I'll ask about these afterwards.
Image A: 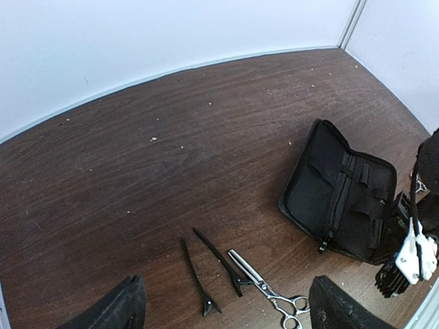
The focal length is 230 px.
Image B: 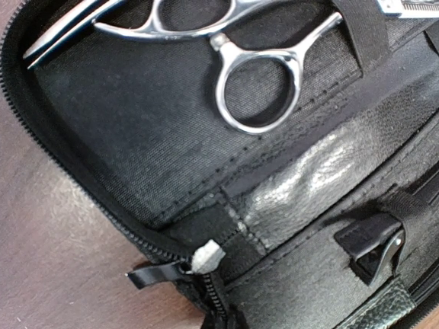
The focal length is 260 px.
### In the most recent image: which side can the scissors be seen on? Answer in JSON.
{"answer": "left"}

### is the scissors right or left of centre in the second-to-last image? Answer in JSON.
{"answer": "right"}

